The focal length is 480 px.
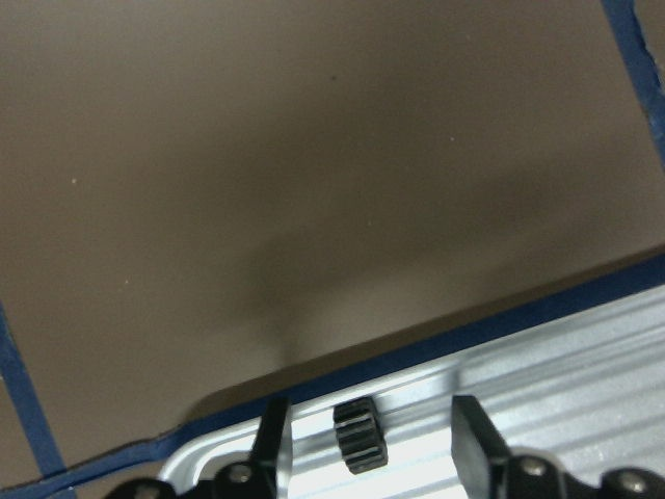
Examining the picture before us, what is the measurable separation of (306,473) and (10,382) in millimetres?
115

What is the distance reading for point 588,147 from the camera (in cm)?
15.6

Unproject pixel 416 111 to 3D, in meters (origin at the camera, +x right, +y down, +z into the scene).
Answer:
(0.026, -0.045, 0.161)

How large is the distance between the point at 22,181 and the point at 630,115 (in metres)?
0.212

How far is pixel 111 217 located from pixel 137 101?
42mm

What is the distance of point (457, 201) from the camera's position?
0.528 feet

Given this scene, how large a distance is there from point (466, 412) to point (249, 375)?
0.074m

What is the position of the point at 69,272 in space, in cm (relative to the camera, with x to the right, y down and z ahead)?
(-9.8, 1.0, 17.5)

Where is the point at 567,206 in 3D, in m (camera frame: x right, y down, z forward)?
(0.075, -0.013, 0.157)

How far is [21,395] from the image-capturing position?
178 millimetres

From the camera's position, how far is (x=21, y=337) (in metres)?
0.177

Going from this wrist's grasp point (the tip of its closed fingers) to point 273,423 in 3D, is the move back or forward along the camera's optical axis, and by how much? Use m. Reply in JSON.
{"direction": "back", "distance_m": 0.022}

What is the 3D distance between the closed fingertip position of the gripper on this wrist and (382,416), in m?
0.007

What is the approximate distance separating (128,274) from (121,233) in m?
0.015

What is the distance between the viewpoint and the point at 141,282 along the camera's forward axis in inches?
6.78

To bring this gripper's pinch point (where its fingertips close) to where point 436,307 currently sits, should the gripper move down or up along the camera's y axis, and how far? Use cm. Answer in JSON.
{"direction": "up", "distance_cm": 3.9}

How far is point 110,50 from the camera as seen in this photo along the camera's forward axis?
17.0 cm

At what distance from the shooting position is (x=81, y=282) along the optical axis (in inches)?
6.86

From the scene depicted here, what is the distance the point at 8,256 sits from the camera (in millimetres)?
177

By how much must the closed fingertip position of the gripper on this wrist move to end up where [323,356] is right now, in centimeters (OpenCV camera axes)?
(-1.6, -2.2, 0.8)

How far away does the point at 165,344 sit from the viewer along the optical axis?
0.172 m

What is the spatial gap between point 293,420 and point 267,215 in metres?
0.070
